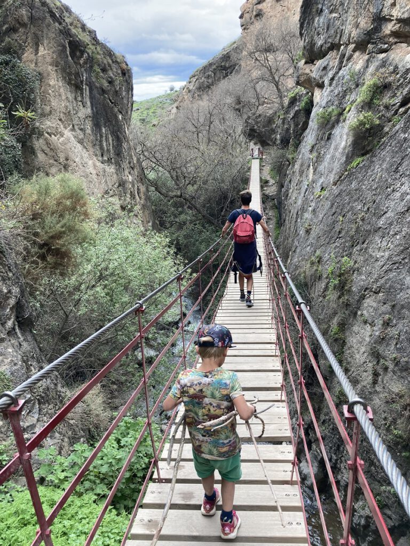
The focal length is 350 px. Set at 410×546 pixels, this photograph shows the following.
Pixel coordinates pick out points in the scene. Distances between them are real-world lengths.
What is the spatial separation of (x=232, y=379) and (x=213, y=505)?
90 cm

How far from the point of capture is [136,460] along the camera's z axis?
11.3 feet

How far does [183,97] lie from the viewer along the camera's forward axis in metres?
43.1

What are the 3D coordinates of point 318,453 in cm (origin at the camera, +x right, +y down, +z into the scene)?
(212, 338, 647)

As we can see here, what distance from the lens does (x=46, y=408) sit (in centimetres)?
441

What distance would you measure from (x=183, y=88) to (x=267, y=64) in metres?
22.3

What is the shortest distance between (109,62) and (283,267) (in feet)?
48.2

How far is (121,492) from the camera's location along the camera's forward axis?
3316 mm

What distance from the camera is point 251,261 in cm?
555

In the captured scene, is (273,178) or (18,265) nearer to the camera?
(18,265)

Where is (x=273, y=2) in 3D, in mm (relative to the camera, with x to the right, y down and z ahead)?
(7416, -29288, 37406)

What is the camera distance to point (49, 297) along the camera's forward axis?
7.19m

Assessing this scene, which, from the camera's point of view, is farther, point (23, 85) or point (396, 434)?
point (23, 85)

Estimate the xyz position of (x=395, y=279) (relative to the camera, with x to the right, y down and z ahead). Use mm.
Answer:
(2762, 97, 5008)

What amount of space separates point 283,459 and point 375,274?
3.79 m

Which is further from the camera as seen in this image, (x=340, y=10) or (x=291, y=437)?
(x=340, y=10)

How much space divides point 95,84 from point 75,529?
14131 millimetres

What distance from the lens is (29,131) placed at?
33.0ft

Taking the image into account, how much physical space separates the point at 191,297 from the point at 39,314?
932 cm

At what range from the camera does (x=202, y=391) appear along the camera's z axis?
175cm

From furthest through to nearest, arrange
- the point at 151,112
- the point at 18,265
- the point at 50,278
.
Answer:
the point at 151,112 > the point at 50,278 > the point at 18,265

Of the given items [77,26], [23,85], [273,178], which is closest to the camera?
[23,85]

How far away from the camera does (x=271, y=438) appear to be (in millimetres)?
2873
